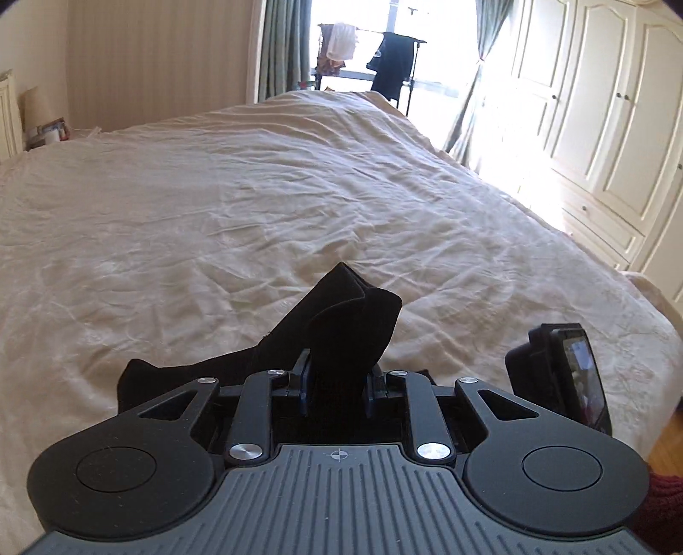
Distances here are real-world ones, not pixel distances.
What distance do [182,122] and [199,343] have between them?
3.985 ft

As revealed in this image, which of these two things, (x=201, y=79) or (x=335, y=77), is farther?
(x=335, y=77)

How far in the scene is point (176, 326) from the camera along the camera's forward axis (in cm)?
36.4

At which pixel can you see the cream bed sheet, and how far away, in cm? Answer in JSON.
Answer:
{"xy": [255, 192], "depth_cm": 65.9}

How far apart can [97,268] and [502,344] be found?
64.8 cm

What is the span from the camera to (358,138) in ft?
3.608

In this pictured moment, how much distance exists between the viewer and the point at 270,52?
1967 millimetres

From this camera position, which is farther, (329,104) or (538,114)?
(538,114)

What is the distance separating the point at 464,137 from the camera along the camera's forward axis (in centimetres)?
262.7

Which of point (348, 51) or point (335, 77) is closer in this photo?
point (348, 51)

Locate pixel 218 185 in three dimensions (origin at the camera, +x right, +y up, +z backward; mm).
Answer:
(-282, 232, -681)

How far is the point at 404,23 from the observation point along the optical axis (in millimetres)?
2073

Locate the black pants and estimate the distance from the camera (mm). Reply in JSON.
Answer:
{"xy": [341, 324], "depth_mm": 125}

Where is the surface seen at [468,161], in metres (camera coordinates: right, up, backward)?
(1.247, 1.184, -2.705)

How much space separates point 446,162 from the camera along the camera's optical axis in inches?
44.91

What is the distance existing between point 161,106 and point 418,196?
2.047 metres

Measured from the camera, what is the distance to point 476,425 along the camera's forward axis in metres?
0.070

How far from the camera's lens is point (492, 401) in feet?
0.268

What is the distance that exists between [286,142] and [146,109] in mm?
1607
